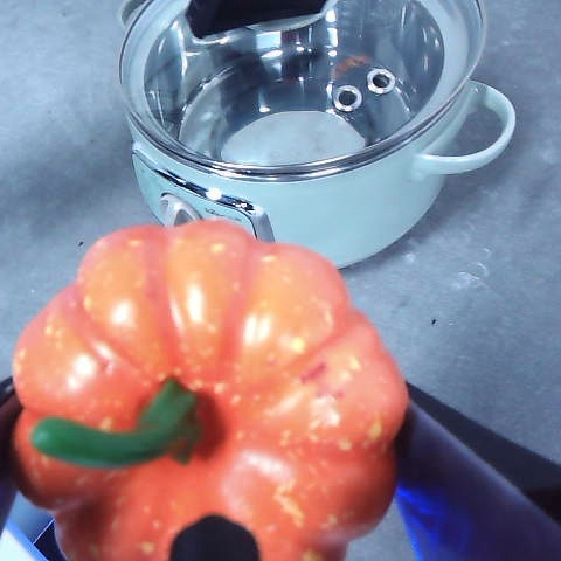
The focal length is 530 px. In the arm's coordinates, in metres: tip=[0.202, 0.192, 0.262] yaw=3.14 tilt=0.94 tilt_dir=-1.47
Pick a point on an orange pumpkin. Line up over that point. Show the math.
Orange pumpkin: pixel (208, 392)
Going straight down, the gripper lands at: (205, 380)
Offset right in the image ~ 0.005 m
Offset up in the image ~ -0.018 m
Image right, in the arm's axes = (cos(yaw), sin(yaw)) = (cos(3.14), sin(3.14)) = (-1.000, 0.002)
Image up, in the arm's axes = (-sin(yaw), cos(yaw)) = (-0.002, -1.000)
Move = offset right * image right + offset up * image up = 0.005 * (-1.000, 0.002) + (-0.018) * (-0.002, -1.000) = (-0.005, 0.018) m
Goal = tip + move = (0.202, 0.192) + (-0.005, 0.018) = (0.197, 0.210) m
Distance to move = sqrt((-0.005)**2 + 0.018**2) = 0.019 m
Lined up before moving (within 0.02 m)? 0.019 < 0.02, so yes
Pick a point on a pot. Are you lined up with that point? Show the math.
Pot: pixel (313, 175)
Going straight down, the gripper lands at: (205, 380)
Offset right in the image ~ 0.049 m
Offset up in the image ~ 0.168 m
Image right, in the arm's axes = (cos(yaw), sin(yaw)) = (cos(3.14), sin(3.14)) = (-1.000, 0.002)
Image up, in the arm's axes = (-sin(yaw), cos(yaw)) = (-0.002, -1.000)
Move = offset right * image right + offset up * image up = 0.049 * (-1.000, 0.002) + 0.168 * (-0.002, -1.000) = (-0.049, -0.168) m
Goal = tip + move = (0.202, 0.192) + (-0.049, -0.168) = (0.153, 0.024) m
Distance to move = sqrt((-0.049)**2 + (-0.168)**2) = 0.175 m
Lined up (within 0.02 m)? 0.175 >= 0.02, so no
